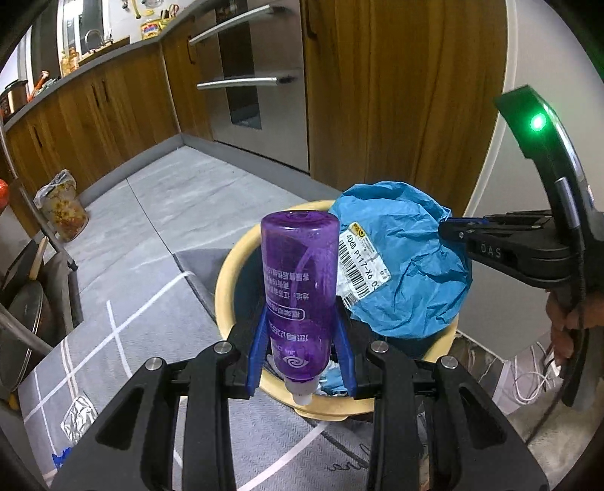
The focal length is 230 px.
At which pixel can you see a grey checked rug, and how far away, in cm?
[125, 363], 19.4 cm

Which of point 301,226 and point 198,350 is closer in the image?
point 301,226

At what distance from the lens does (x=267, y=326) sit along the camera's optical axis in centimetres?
10.2

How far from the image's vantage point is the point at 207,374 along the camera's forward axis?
6.0cm

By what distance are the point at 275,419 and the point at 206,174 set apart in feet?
3.32

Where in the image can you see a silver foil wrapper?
[77,416]

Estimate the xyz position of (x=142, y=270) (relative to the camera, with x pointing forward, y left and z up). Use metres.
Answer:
(0.590, 0.481, -0.072)

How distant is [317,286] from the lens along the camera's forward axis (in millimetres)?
93

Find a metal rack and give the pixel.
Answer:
(48, 228)

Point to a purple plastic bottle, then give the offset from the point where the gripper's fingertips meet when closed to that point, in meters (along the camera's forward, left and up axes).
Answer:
(298,287), offset (-0.039, 0.000, 0.019)

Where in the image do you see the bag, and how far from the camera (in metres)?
(408, 272), 0.196 metres

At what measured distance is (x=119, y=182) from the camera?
1.05m

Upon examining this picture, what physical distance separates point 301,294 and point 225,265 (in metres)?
0.17

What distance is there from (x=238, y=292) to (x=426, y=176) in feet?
1.35

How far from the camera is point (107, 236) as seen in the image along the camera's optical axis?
0.72 meters

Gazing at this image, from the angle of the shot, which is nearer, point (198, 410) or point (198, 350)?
point (198, 410)

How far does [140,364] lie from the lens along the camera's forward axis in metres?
0.20

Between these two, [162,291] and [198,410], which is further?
[162,291]

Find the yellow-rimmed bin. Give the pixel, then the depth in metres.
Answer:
(227, 272), 0.240 metres

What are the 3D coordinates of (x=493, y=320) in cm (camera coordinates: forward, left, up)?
(33.2, -39.3, -14.8)

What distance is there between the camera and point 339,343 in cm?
8.9

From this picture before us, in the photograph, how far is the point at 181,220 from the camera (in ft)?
2.43

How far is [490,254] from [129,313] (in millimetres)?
375
